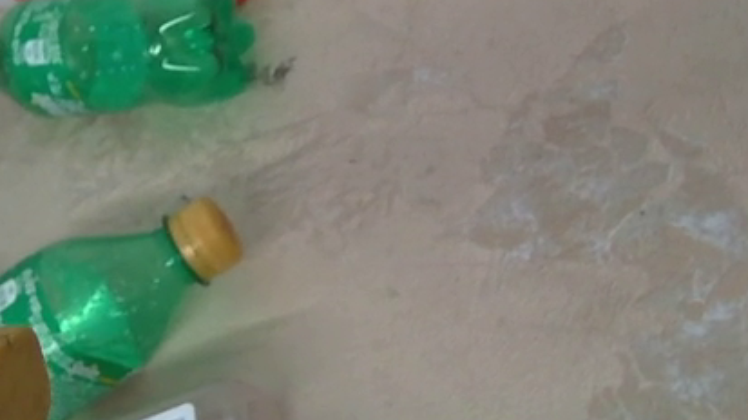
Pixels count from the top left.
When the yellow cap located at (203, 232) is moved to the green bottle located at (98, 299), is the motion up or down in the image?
down
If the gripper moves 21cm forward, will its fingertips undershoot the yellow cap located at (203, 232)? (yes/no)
no
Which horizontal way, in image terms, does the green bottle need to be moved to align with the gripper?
right
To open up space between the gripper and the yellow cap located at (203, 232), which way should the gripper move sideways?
right
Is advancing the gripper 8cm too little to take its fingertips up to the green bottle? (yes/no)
yes
